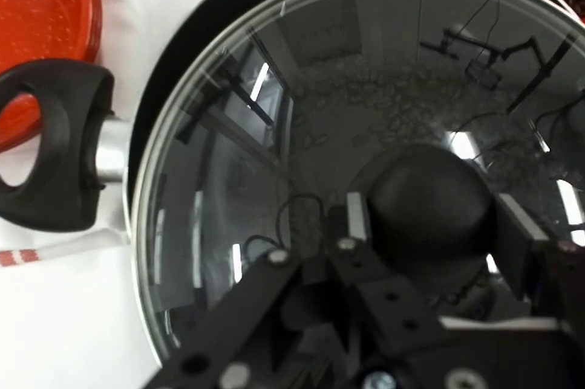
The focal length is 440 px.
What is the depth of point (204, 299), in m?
0.21
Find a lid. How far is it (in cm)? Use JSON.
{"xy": [405, 117], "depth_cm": 22.1}
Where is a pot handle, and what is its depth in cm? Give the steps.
Location: (72, 147)
Endpoints: (25, 227), (41, 59)
Apparent size = √((41 - 25)² + (227 - 59)²) = 169 px
Real size ≈ 8.2 cm
Distance from the camera = focal length · real size / apparent size = 440 · 8.2 / 169 = 21.3 cm
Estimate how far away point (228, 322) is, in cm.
9.4
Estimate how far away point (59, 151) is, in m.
0.21
